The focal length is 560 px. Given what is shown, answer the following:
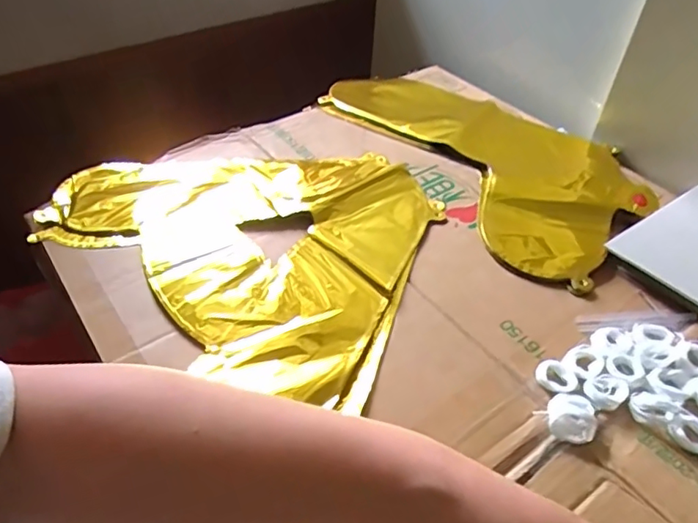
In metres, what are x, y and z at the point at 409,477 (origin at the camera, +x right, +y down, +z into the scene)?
(0.026, 0.094, 0.245)

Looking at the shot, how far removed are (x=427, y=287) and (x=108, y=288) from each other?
0.286 meters

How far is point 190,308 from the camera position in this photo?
45.8 centimetres

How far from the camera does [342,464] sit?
0.795 ft

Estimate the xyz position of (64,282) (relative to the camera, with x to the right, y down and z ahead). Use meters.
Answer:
(-0.256, 0.019, 0.486)

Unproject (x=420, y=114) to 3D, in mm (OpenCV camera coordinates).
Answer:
(90, -186, 711)

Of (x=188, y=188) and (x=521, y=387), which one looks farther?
(x=188, y=188)

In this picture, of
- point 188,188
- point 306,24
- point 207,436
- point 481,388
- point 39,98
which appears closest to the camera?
point 207,436

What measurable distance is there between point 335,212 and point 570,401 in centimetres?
26.3

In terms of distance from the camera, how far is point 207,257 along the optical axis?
49.9 centimetres

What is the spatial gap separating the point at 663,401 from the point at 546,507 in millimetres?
192

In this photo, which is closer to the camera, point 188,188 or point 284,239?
point 284,239

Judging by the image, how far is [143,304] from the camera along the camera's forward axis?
46.0cm

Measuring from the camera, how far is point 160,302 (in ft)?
1.501

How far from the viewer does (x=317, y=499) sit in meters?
0.247

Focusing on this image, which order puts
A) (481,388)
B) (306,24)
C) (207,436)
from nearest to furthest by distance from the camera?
(207,436) < (481,388) < (306,24)

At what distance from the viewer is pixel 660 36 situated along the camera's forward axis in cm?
59.4

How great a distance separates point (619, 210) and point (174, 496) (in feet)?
1.658

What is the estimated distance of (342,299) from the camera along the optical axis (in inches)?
18.50

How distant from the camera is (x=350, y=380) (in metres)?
0.413

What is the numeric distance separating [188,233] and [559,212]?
0.366m

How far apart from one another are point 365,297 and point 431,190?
184 millimetres

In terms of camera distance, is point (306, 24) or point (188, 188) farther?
point (306, 24)
